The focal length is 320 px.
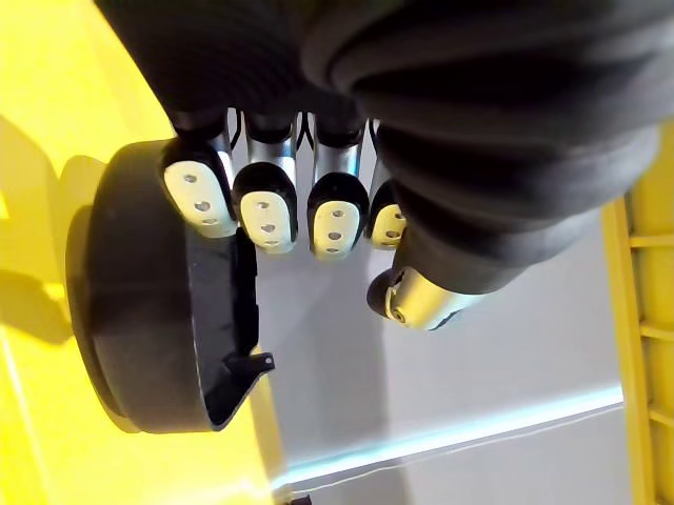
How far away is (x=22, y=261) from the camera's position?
4.42 inches

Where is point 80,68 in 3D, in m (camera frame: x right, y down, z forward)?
(-0.127, -0.094, 0.154)

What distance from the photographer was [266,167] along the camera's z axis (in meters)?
0.10

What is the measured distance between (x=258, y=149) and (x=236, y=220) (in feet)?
0.09

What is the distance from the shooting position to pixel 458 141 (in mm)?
56

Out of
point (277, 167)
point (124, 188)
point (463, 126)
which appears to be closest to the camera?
point (463, 126)

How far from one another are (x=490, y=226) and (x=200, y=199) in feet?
0.28

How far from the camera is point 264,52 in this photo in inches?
2.40

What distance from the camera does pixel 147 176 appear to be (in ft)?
0.46

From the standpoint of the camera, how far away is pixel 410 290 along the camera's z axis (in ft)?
0.31

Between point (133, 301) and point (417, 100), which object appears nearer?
point (417, 100)

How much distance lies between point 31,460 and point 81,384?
31 mm

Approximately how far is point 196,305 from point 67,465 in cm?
9.7

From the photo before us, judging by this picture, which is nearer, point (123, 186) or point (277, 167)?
point (277, 167)

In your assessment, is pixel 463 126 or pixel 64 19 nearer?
pixel 463 126

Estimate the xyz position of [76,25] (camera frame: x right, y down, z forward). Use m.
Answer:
(-0.130, -0.116, 0.154)

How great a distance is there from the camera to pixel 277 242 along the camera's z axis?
0.12m

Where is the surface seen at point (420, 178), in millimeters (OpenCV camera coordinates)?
(15, -17, 63)

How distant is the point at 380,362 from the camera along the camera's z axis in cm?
79.3

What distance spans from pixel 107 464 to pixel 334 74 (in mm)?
176

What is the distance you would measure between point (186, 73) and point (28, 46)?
0.390ft

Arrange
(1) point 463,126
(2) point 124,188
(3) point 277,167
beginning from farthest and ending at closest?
(2) point 124,188 → (3) point 277,167 → (1) point 463,126

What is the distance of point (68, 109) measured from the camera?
14.4 centimetres
